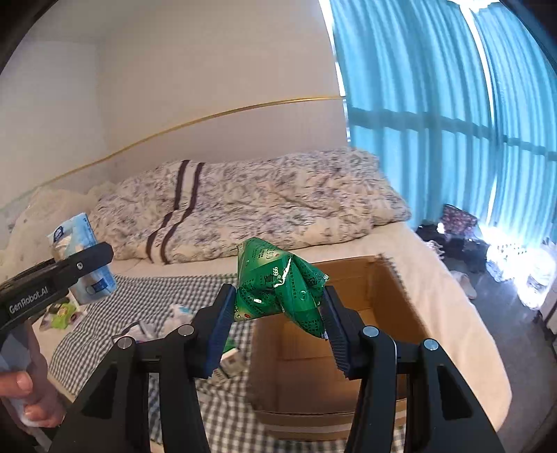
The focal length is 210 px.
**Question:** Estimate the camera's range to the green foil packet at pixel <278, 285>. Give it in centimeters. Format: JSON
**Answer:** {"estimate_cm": 11.9}

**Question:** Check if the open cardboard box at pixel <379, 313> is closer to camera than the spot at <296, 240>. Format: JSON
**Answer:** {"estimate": true}

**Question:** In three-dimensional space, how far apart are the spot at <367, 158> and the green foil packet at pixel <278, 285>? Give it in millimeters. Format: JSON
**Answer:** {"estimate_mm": 1016}

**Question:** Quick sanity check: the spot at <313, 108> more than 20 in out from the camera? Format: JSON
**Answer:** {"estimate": true}

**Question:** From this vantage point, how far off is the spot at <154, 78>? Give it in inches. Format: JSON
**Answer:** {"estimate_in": 45.1}

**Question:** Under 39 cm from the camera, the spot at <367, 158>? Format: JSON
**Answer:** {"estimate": false}

